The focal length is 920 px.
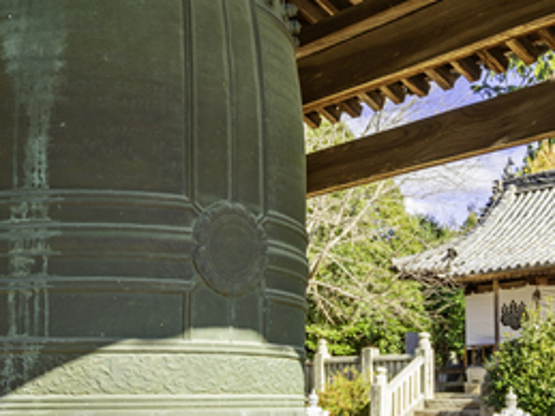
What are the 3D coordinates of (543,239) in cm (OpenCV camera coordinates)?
(629, 73, 2178)

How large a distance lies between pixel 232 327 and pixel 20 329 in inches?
15.0

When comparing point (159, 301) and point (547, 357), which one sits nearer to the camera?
point (159, 301)

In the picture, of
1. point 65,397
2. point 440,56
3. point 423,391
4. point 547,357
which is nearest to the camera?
point 65,397

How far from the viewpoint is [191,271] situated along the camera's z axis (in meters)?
1.69

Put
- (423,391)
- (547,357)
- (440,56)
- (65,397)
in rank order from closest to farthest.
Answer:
(65,397) < (440,56) < (547,357) < (423,391)

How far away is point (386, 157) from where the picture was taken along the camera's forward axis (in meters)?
4.09

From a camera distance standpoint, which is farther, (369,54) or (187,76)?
(369,54)

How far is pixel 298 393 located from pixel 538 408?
14.8 meters

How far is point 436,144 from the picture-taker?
152 inches

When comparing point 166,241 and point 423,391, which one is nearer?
point 166,241

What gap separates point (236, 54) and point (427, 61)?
1.71 meters

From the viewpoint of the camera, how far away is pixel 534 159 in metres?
33.7

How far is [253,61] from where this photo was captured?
6.26ft

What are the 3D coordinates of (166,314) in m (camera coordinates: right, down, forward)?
(-0.20, 0.19, 1.67)

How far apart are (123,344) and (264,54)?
688 mm

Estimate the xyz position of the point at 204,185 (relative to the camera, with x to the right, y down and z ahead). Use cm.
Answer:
(-14, -4, 173)

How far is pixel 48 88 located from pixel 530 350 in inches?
619

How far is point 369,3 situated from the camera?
3.40 meters

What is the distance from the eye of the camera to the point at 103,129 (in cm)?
170

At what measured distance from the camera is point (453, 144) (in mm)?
3778

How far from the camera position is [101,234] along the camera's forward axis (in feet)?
5.46

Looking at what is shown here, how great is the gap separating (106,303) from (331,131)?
1839 centimetres
